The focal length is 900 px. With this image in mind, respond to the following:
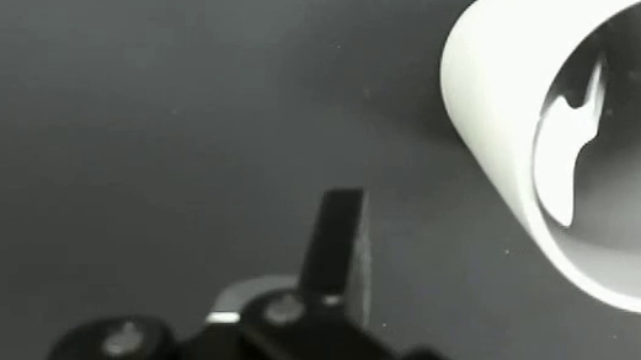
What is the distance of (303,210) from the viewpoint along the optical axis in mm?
341

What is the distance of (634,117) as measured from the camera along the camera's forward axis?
0.323 meters

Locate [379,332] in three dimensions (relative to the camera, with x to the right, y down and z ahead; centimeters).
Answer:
(2.4, 5.9, 35.7)

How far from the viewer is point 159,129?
1.075 ft

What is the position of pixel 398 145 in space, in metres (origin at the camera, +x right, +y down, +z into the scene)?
(0.029, -0.013, 0.337)

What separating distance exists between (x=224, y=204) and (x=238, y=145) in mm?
23

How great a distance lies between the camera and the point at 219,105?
12.88 inches

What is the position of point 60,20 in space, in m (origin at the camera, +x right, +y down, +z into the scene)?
(-0.086, -0.054, 0.315)

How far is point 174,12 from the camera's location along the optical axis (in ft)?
1.041

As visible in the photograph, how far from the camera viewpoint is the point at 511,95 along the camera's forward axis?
0.725 feet

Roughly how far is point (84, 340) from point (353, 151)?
0.228 metres

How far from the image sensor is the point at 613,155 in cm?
32.4

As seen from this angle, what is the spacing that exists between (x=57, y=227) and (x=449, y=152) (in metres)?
0.142

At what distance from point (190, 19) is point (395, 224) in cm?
10.7

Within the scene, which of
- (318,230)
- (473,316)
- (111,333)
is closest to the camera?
(111,333)

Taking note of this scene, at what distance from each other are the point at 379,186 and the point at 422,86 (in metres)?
0.041

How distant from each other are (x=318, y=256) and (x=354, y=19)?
200 mm

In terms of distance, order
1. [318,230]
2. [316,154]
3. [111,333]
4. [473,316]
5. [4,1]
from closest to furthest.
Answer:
[111,333]
[318,230]
[4,1]
[316,154]
[473,316]

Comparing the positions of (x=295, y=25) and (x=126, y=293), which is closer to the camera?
(x=295, y=25)

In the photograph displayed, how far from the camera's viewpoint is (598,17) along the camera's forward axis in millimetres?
204

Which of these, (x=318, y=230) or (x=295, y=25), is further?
(x=295, y=25)

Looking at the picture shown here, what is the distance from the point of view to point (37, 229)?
33.4 cm

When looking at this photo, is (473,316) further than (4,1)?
Yes
